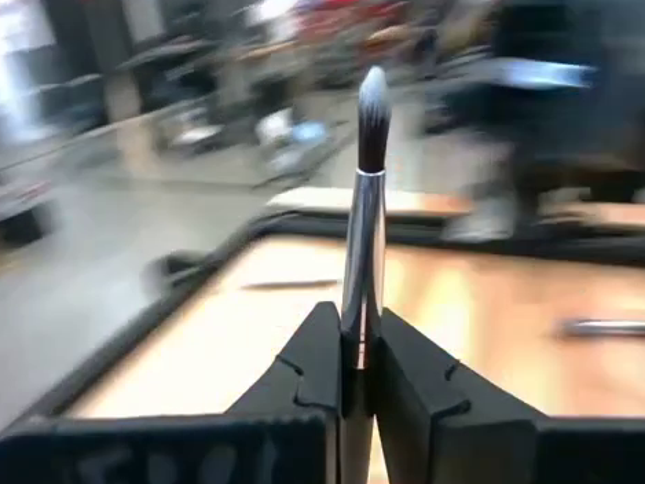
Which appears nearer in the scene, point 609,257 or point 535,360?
point 535,360

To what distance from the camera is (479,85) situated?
0.20 metres

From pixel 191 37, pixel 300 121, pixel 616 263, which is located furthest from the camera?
pixel 191 37

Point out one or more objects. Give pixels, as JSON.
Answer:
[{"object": "makeup brush", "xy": [359, 202]}]

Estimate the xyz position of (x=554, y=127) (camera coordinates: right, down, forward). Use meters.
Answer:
(0.096, -0.048, 0.185)

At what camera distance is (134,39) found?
4.04 m

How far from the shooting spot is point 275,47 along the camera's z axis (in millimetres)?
4191

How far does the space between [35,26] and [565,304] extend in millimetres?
4738

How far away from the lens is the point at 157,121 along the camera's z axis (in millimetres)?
4381

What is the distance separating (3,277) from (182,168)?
178.2 cm

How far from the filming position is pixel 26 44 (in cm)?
382.7

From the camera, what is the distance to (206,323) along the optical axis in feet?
1.60

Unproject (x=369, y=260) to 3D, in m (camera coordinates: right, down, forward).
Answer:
(0.009, 0.004, 0.085)

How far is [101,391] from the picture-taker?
0.41 meters

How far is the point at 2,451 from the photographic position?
35mm

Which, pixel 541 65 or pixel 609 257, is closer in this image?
pixel 541 65

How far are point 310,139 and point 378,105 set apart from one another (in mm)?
3171

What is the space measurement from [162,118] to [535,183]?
442.5 cm
